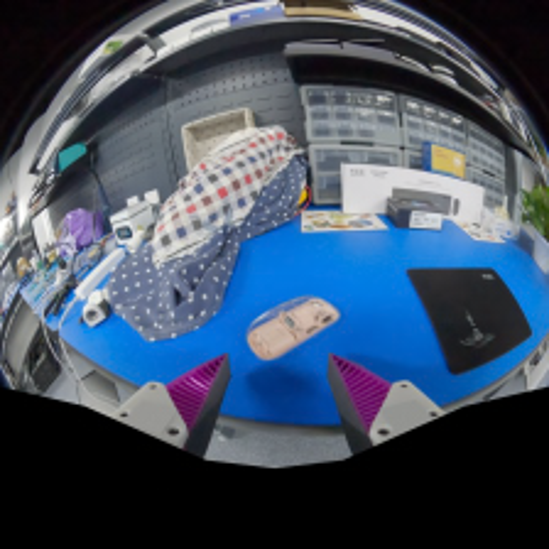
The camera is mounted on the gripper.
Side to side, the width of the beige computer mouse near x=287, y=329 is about 4.1 centimetres.
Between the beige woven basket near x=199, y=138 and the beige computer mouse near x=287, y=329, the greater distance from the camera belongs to the beige woven basket.
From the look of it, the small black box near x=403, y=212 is 43.8 centimetres from the camera.
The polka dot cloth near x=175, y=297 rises 12.7 centimetres from the work surface.
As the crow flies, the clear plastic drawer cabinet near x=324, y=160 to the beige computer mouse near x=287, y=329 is 51.2 centimetres.
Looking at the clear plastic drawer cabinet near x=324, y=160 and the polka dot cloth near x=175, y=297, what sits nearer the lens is the polka dot cloth.
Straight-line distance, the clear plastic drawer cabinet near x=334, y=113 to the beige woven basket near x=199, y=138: 51.2 centimetres.
